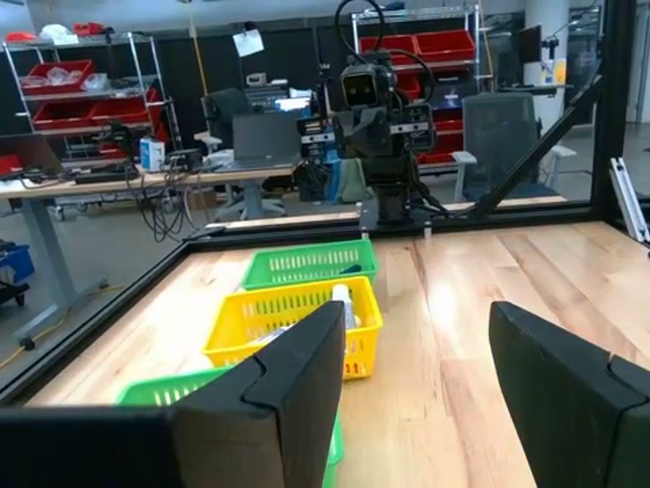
What lateral correction lines the TCP up with the yellow bin near (260, 311)? -> left by 13.7 cm
How far is the yellow bin near (260, 311) from me, looking through this camera? -> 46.1 cm
